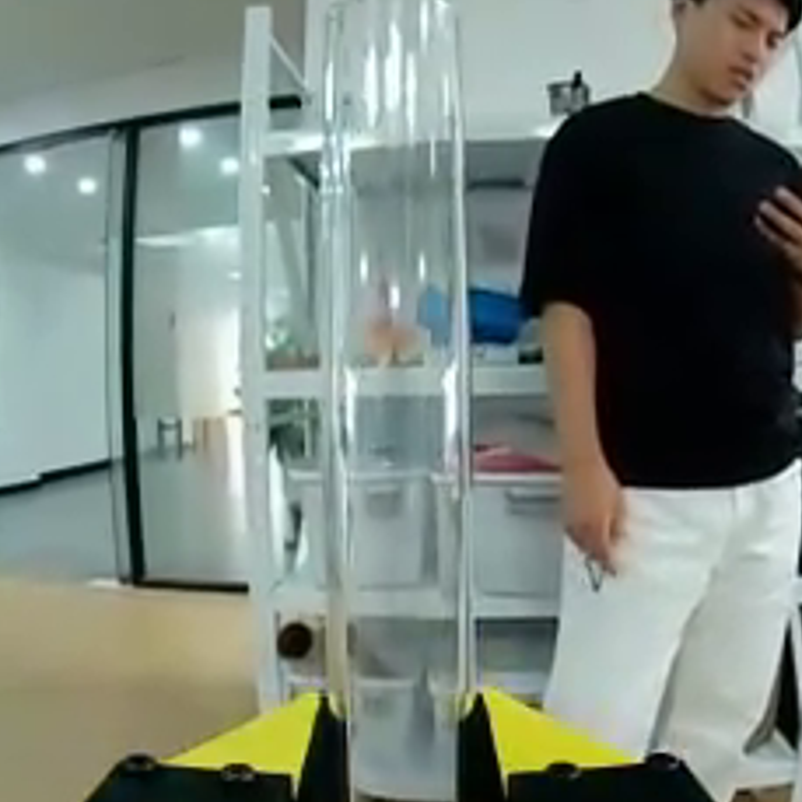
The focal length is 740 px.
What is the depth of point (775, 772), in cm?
133.7
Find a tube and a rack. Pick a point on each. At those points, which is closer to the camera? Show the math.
Tube: pixel (393, 246), depth ~ 10.0 cm
Rack: pixel (278, 148), depth ~ 133.1 cm
Comparison: 10.0 < 133.1
Closer to the camera: tube
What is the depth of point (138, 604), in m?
3.059
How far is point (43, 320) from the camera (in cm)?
353.9
